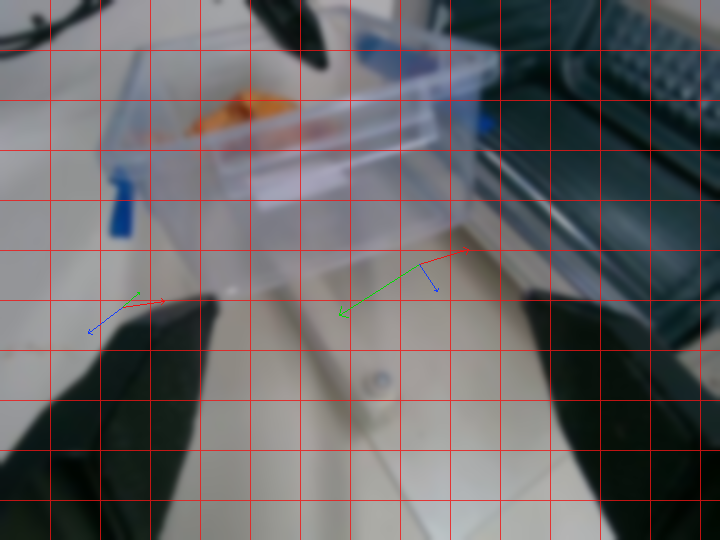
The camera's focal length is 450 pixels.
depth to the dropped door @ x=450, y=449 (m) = 0.221
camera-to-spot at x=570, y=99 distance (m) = 0.370
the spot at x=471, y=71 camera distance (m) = 0.178
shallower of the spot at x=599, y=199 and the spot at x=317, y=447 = spot at x=317, y=447
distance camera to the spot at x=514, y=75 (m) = 0.354
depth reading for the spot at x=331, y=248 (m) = 0.202
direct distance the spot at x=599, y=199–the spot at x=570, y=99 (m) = 0.122
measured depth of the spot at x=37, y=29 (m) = 0.428
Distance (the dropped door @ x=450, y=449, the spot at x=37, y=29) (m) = 0.523
